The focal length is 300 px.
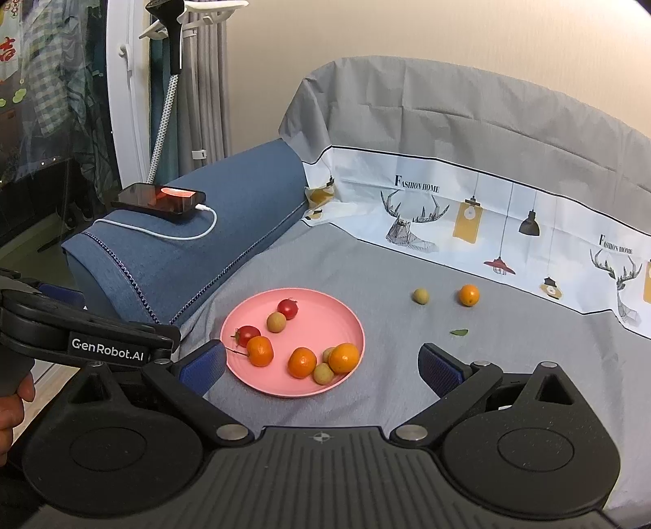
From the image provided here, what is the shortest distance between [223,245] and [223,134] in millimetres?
787

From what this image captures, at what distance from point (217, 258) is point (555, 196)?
30.97 inches

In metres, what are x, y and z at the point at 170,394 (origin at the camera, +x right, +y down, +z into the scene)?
(-0.041, 0.032, 0.070)

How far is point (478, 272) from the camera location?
587 mm

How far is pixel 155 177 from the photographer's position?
836mm

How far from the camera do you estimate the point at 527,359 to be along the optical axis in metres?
0.399

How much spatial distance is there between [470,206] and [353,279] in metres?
0.374

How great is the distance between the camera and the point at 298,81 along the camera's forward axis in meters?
0.884

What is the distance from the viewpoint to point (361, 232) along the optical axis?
693 millimetres

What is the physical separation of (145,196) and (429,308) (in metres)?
0.507

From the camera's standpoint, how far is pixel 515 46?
1.746 feet

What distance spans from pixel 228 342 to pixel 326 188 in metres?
0.491

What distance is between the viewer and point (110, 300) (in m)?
0.299

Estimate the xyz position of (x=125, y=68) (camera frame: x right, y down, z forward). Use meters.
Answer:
(-0.722, -0.748, 0.745)

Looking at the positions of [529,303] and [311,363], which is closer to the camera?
[311,363]

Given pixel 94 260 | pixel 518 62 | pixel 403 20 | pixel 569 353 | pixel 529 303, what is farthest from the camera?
pixel 403 20

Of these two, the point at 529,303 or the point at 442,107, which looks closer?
the point at 529,303

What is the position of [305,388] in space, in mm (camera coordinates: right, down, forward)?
(-22, 144, 361)

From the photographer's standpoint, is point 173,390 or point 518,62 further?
point 518,62

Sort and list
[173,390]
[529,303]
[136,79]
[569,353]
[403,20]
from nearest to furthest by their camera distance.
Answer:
[173,390], [569,353], [529,303], [403,20], [136,79]

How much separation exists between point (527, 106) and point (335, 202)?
0.583 metres

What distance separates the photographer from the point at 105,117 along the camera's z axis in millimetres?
1350

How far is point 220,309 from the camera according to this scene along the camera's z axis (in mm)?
432
